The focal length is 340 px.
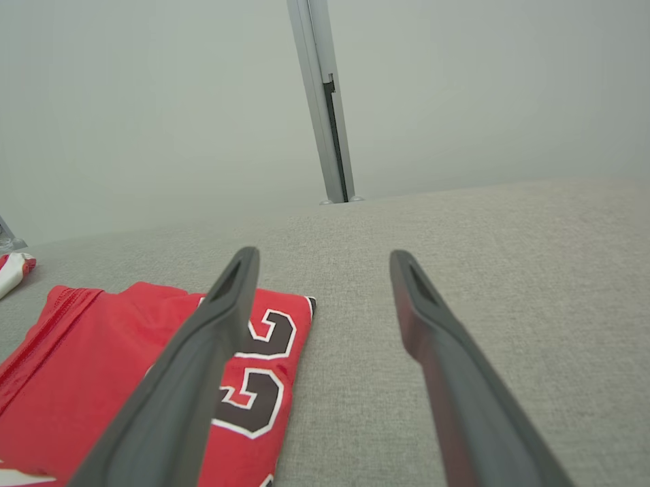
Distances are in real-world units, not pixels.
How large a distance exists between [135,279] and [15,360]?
0.468 feet

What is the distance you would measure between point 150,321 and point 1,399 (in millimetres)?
101

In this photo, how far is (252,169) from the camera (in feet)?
2.428

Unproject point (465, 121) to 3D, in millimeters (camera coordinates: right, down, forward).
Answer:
(268, -234, 625)

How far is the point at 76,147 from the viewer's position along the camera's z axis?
776 mm

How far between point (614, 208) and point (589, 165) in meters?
0.402

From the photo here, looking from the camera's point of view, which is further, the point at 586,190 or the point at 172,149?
the point at 172,149

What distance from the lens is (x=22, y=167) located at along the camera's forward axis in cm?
83.2

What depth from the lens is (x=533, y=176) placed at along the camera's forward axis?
65.7 centimetres

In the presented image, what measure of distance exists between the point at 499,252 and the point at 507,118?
446 millimetres

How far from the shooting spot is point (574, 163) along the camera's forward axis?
0.631 m

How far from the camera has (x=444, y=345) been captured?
0.073 m

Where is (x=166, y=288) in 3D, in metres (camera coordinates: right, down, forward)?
(-0.146, 0.041, 0.304)

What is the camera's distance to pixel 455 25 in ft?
1.791

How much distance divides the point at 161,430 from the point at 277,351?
0.159 meters

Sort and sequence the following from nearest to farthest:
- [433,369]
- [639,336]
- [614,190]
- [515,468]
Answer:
[515,468]
[433,369]
[639,336]
[614,190]

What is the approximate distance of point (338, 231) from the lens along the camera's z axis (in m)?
0.369

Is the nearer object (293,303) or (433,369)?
(433,369)

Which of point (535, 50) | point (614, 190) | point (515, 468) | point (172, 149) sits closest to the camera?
point (515, 468)

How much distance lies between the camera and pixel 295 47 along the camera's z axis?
0.600m

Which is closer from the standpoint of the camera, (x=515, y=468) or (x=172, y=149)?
(x=515, y=468)

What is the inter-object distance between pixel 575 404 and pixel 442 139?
568 mm

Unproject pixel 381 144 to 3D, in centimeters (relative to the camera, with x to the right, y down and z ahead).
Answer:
(11.4, -20.3, 67.4)
